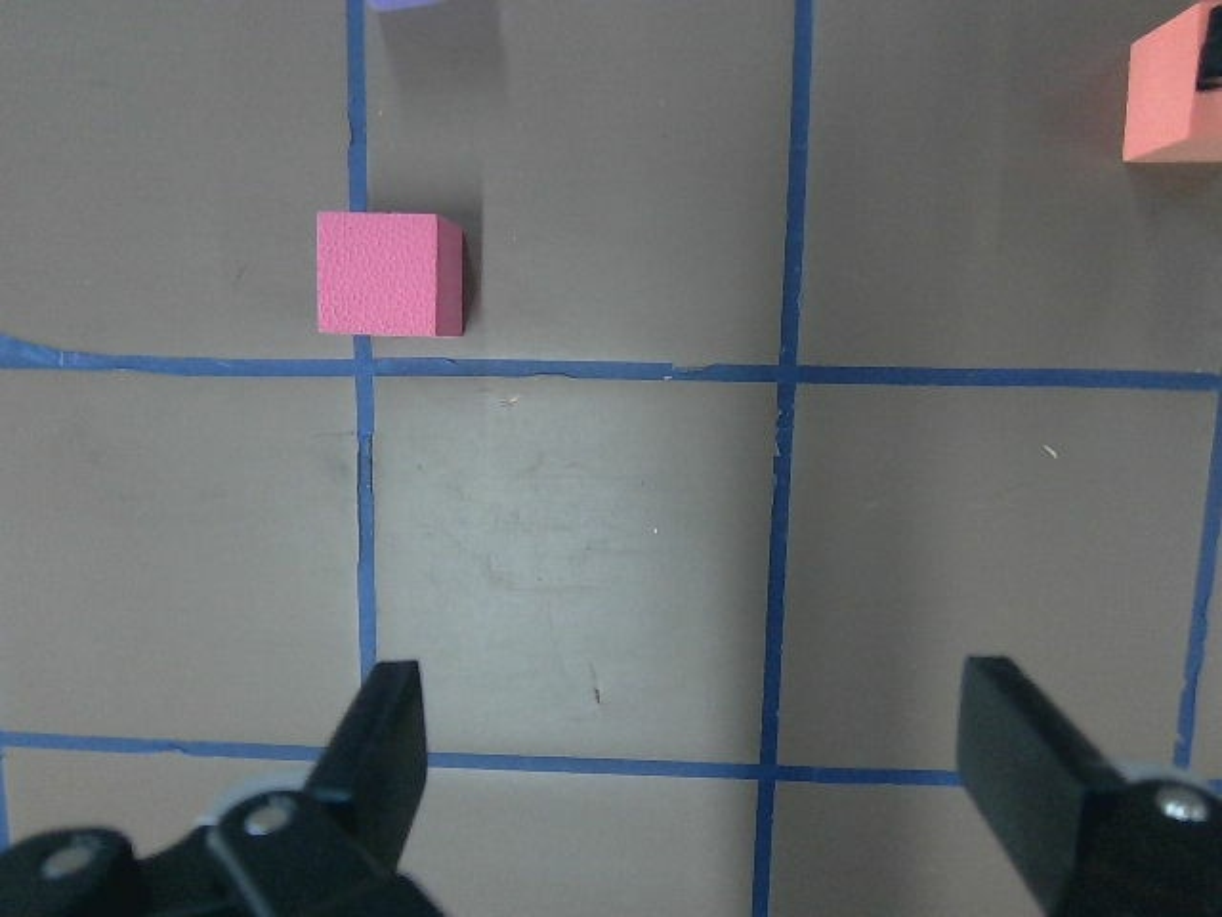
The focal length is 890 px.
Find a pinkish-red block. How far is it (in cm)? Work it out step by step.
Position in the image: (388, 266)
Opposite edges: (317, 274), (461, 274)
Apparent span = 461 - 317 = 144 px
Physical span ≈ 7.2 cm
Depth = focal length × physical span / apparent span = 890 × 7.2 / 144 = 44.5 cm
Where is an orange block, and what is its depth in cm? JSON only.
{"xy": [1173, 123], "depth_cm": 42.7}
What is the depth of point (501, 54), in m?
0.479
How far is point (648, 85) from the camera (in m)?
0.477
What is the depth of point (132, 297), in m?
0.509
